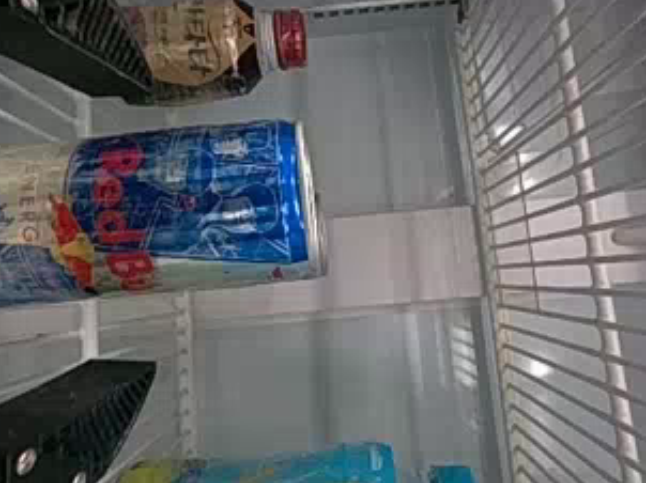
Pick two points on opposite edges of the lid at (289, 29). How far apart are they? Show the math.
Physical span ≈ 3.5 cm
Opposite edges: (288, 10), (292, 66)
Span in the image = √((292 - 288)² + (66 - 10)²) = 56 px
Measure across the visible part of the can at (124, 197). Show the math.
Physical span ≈ 4.8 cm
Opposite edges: (119, 135), (132, 291)
Span in the image = √((132 - 119)² + (291 - 135)²) = 157 px
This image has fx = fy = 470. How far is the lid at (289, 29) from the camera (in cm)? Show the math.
Depth = focal length × physical span / span in the image = 470 × 3.5 / 56 = 29.4 cm
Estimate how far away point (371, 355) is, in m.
0.432
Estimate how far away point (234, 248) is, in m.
0.133
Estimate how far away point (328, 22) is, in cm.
44.3
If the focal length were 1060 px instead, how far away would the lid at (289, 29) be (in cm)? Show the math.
Depth = focal length × physical span / span in the image = 1060 × 3.5 / 56 = 66.2 cm
